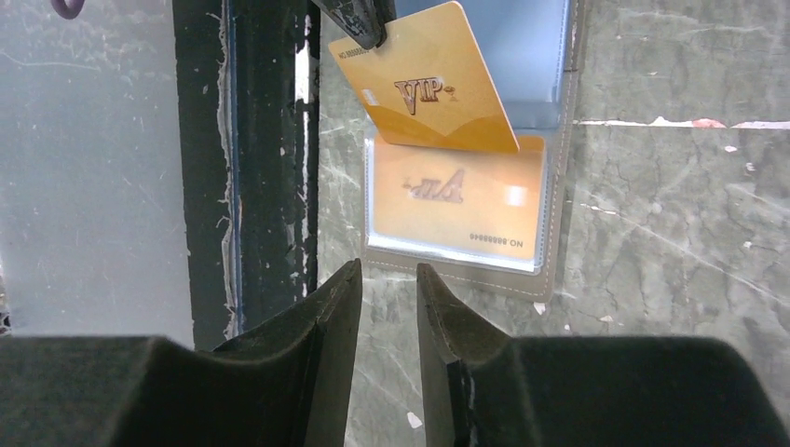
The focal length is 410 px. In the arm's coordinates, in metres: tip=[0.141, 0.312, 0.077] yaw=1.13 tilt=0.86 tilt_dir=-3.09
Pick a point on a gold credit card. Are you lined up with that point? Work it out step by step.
Gold credit card: pixel (456, 199)
Where the gripper would land if lowered straight down: (445, 246)
Error right in the picture ~ 0.006 m
Error up in the picture ~ 0.023 m
Picture right, in the arm's axes = (cos(yaw), sin(yaw)) = (cos(1.13), sin(1.13)) = (0.427, 0.904)
Picture up, in the arm's axes = (-sin(yaw), cos(yaw)) = (-0.904, 0.427)
Move = error right * picture right + error up * picture up = 0.006 * (0.427, 0.904) + 0.023 * (-0.904, 0.427) = (-0.018, 0.015) m
New position = tip + move = (0.141, 0.312) + (-0.018, 0.015) = (0.123, 0.327) m
Distance to move = sqrt((-0.018)**2 + 0.015**2) = 0.023 m
Lined up (within 0.02 m)? 0.023 >= 0.02, so no
